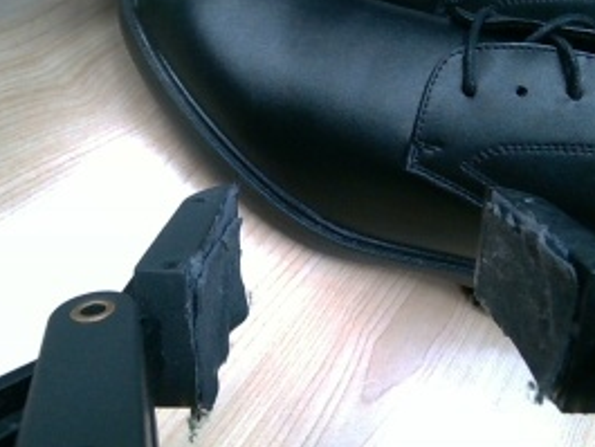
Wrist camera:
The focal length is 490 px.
Question: Say the depth of pixel (578, 396). Report lengths in millimetres. No need to be exact.
Answer: Its depth is about 77 millimeters.

Question: How far into the scene is pixel (537, 99), counting from the camera, in millimetres? No need to be exact.
Answer: Somewhere near 163 millimeters.

Question: Checking: how far is pixel (522, 302) from my camera right now, in millimetres? No need to be exact.
Answer: 88 millimeters or so.

Question: Given pixel (531, 135) and pixel (322, 178), return the one farther from the camera.
Answer: That would be pixel (322, 178).

Question: how far pixel (531, 135) from pixel (263, 88)
Report lengths in millimetres. No need to be exact.
Answer: Straight line: 96 millimeters.

Question: Tell me the distance from the viewpoint to pixel (263, 88). Report lengths in millimetres. No need to be exact.
Answer: Close to 182 millimeters.

Question: is the camera less than 370 millimeters away from pixel (495, 57)
(yes/no)
Answer: Yes

